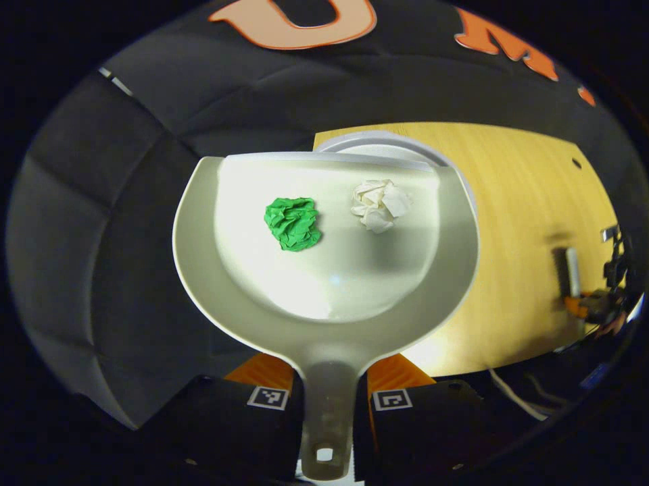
Operator: Tell me the distance from the camera to pixel 293,396.
Options: 3.0 centimeters | 6.5 centimeters | 30.0 centimeters | 13.9 centimeters
Robot: 6.5 centimeters
Operator: Quick one: depth of pixel 385,244?
Options: 29.3 centimeters | 14.6 centimeters | 41.4 centimeters | 20.7 centimeters
Robot: 14.6 centimeters
Operator: What is the Euclidean distance between the dustpan located at 328,298 and pixel 329,262?
Options: 2.6 centimeters | 5.5 centimeters
Robot: 2.6 centimeters
Operator: Not the pixel distance, the real one: how far is pixel 385,244 from pixel 203,192?
Options: 24.3 centimeters | 13.5 centimeters
Robot: 13.5 centimeters
Operator: Work out how far the dustpan located at 328,298 is from the camera's viewpoint.
Options: 8.0 centimeters | 4.7 centimeters | 13.6 centimeters
Robot: 13.6 centimeters
Operator: What's the 3D distance pixel 414,208 to pixel 442,245?
Options: 3.7 centimeters | 2.3 centimeters
Robot: 3.7 centimeters
Operator: From where this photo was taken, how far away is pixel 436,237?
Options: 29.2 centimeters | 14.8 centimeters
Robot: 14.8 centimeters
Operator: Pixel 293,396 to pixel 436,237, how far?
Options: 14.8 centimeters | 48.7 centimeters | 26.8 centimeters
Robot: 14.8 centimeters
